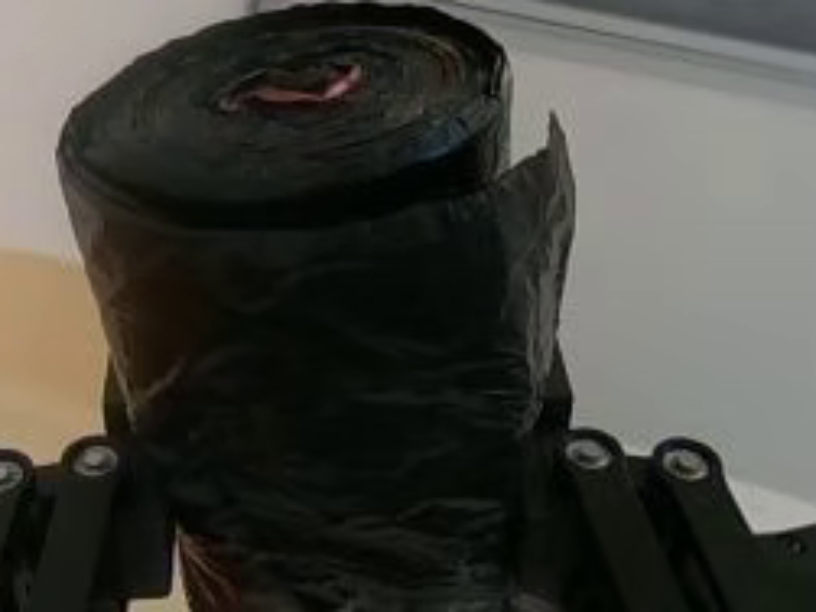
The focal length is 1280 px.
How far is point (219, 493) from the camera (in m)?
0.157
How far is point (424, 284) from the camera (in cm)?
14.6
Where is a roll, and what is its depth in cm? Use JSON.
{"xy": [310, 314], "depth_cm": 14.6}
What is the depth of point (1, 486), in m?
0.161
